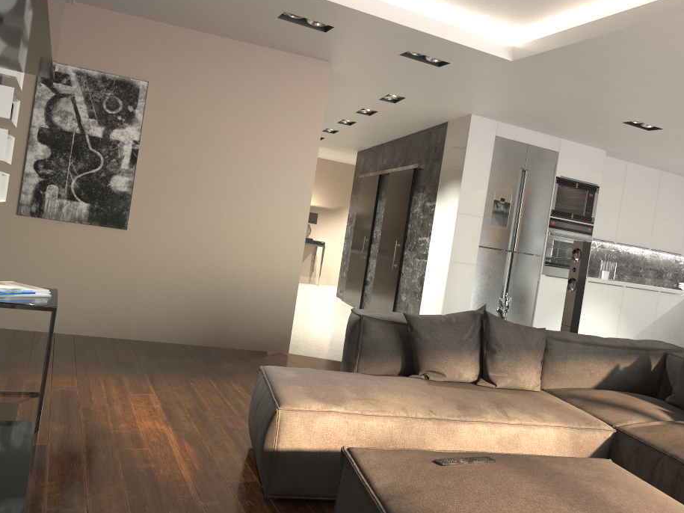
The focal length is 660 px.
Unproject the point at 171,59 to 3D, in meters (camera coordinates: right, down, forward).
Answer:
(-1.33, -1.55, 5.34)

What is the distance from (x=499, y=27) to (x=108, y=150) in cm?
309

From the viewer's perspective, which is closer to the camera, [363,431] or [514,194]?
[363,431]

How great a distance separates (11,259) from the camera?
5.19 m

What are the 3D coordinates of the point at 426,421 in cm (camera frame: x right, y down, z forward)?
(35, 68, 270)

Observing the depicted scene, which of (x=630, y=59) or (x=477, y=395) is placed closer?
(x=477, y=395)

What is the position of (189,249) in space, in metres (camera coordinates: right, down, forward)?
(-1.22, -0.06, 5.46)

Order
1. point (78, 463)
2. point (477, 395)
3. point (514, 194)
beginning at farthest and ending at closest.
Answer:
point (514, 194) → point (477, 395) → point (78, 463)

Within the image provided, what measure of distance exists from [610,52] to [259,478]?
3.32 metres

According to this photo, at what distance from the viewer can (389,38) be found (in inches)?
183

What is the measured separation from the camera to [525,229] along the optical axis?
7046mm

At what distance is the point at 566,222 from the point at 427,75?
282 cm

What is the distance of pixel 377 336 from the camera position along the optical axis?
3.39 metres

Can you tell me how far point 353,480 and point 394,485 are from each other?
20 cm

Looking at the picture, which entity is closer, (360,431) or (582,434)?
(360,431)

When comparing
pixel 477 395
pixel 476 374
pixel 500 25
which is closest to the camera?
pixel 477 395

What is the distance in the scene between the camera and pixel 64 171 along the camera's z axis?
17.1 ft

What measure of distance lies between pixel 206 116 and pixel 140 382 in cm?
228

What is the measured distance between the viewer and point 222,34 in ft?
17.5

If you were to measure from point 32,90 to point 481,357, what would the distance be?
3913 mm

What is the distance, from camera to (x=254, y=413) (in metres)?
2.94

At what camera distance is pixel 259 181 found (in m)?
5.55

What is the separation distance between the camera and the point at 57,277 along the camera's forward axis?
5.27 m
